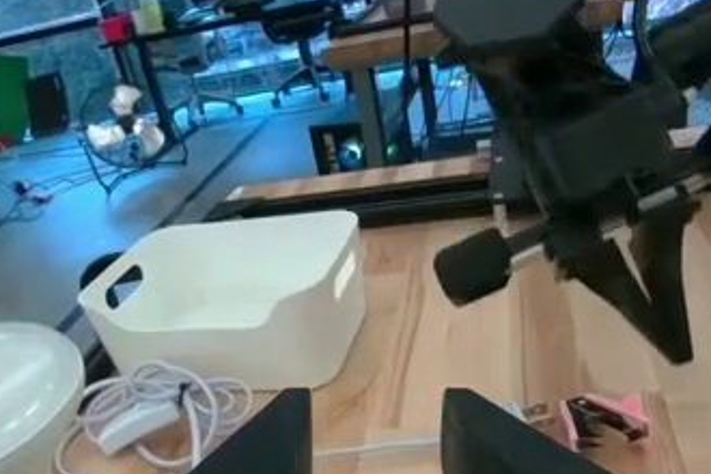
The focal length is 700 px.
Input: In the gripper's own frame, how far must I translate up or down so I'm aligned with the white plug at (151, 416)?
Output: 17.5 centimetres down
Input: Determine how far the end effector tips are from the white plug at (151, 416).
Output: roughly 37.3 centimetres
